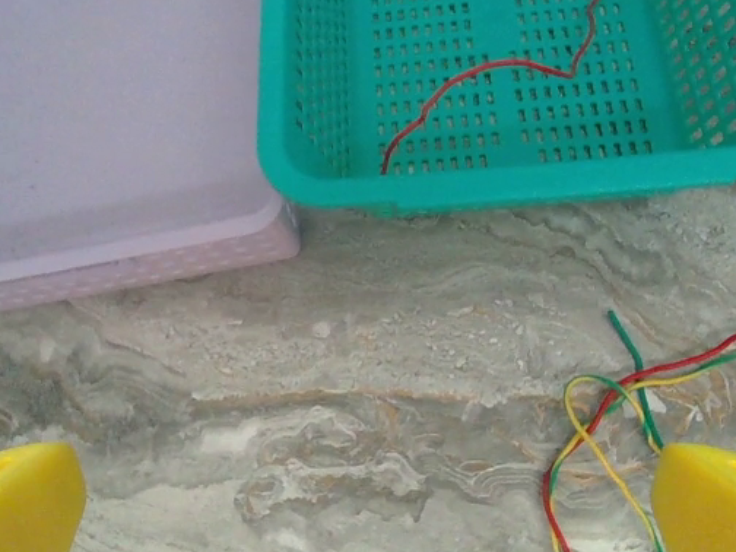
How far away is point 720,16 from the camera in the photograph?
0.308 metres

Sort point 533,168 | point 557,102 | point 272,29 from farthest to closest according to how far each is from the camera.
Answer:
point 557,102 > point 272,29 > point 533,168

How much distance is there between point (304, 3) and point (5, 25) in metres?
0.290

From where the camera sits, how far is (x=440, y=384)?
1.061 ft

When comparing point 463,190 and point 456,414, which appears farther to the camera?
point 456,414

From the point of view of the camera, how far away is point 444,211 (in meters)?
0.354

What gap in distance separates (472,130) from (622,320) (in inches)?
5.76

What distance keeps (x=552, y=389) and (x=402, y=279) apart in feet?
0.342

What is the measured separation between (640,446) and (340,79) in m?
0.272

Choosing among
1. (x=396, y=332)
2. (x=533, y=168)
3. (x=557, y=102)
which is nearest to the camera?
(x=533, y=168)

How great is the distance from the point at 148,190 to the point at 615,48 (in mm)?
323

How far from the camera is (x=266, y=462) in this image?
322 millimetres

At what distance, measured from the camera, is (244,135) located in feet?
1.264

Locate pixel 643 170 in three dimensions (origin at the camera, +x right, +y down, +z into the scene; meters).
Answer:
(0.114, -0.044, 0.237)

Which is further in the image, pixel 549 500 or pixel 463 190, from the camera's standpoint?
pixel 549 500

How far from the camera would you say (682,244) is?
1.086 ft

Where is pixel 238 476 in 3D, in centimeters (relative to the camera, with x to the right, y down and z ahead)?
(-7.2, 11.2, 32.1)

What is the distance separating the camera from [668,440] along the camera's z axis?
0.301 m

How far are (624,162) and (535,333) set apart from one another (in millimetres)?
119

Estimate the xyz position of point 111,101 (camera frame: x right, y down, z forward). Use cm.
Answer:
(-18.6, -12.7, 40.8)

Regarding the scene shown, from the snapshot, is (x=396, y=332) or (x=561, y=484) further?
(x=396, y=332)

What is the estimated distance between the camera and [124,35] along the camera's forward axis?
0.425 meters

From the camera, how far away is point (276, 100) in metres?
0.268
